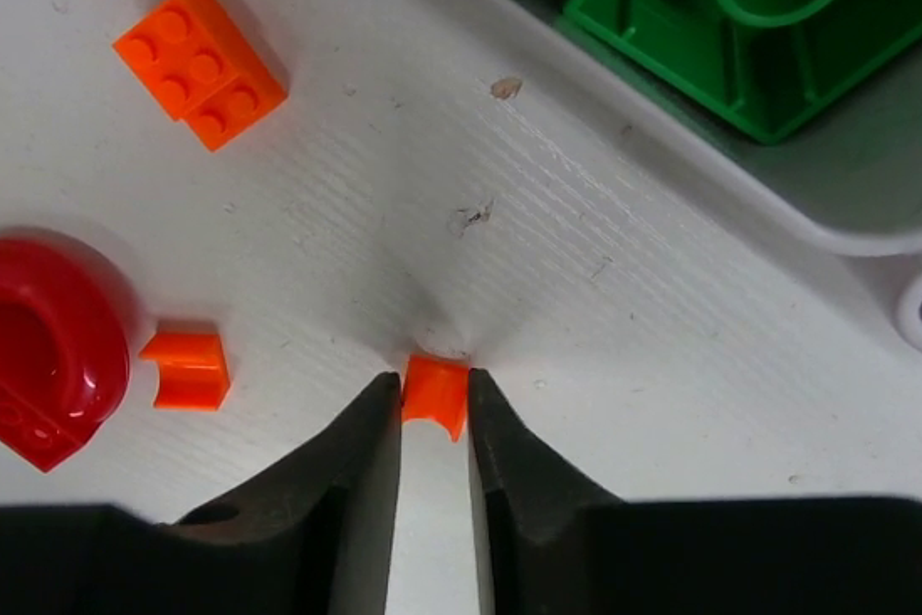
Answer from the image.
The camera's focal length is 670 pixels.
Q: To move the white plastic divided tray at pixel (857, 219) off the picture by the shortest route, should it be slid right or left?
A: right
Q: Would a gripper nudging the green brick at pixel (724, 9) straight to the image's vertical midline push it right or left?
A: left
